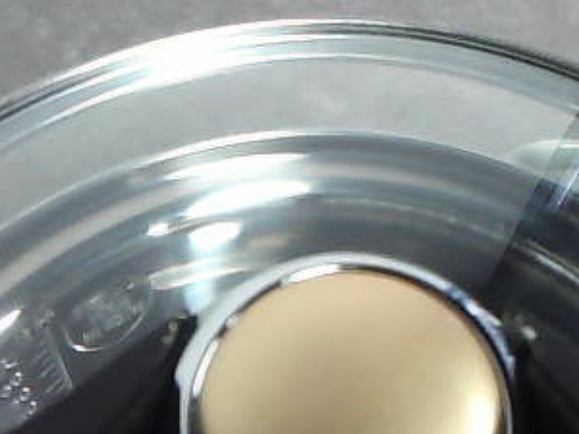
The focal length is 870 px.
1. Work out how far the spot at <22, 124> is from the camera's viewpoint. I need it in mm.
189 mm.
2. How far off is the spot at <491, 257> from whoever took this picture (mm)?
179 mm.
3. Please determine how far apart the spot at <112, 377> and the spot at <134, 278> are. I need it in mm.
72 mm.
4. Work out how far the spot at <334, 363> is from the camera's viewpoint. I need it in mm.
109 mm.
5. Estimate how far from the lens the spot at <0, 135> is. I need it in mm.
187 mm.
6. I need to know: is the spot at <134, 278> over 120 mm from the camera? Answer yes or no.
Yes.
